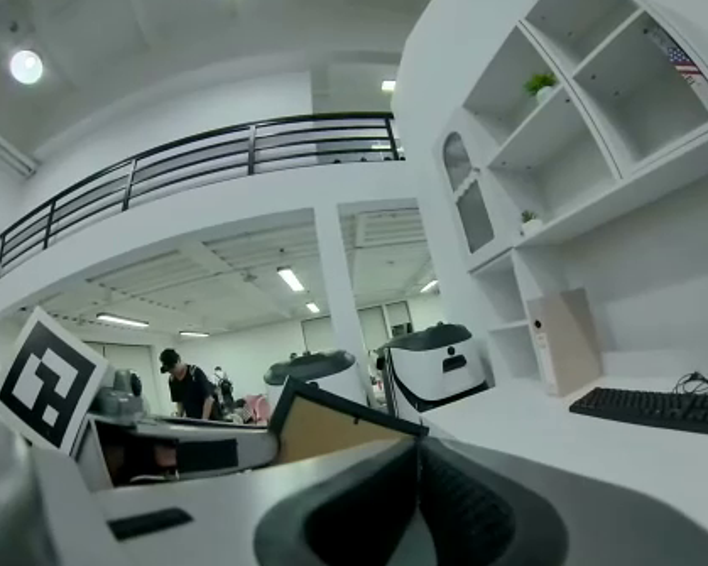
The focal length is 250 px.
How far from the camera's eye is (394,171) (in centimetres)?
253.9

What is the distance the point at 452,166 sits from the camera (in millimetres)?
1042

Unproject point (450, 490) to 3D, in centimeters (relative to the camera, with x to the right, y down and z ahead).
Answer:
(3.0, 7.3, 6.7)

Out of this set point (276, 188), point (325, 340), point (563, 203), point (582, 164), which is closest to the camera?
point (582, 164)

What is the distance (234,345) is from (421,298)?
12.437ft

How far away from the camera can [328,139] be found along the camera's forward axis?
2869 mm

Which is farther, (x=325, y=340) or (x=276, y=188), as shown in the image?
(x=325, y=340)

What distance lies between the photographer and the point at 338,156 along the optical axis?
2881 millimetres

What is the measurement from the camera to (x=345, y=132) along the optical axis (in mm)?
2937

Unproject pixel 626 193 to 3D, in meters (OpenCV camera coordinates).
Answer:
(0.607, -0.239, 0.372)

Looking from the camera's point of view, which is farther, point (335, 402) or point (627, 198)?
point (627, 198)

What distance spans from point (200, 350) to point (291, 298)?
90.03 inches

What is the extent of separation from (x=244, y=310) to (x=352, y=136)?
361.4 cm

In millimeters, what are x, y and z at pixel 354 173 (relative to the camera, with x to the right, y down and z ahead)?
(-28, -1096, 2518)

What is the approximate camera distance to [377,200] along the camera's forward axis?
246.7 cm

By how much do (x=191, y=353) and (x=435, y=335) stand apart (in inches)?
211.67

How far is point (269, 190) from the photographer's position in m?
2.477

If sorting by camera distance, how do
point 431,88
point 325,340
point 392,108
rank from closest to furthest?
point 431,88 < point 392,108 < point 325,340

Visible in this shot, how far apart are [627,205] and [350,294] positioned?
1977 millimetres

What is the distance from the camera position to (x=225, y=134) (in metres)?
2.867

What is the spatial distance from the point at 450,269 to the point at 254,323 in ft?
14.088

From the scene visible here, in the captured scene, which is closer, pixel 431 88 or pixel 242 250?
pixel 431 88

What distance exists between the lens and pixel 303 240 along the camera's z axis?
3.627m
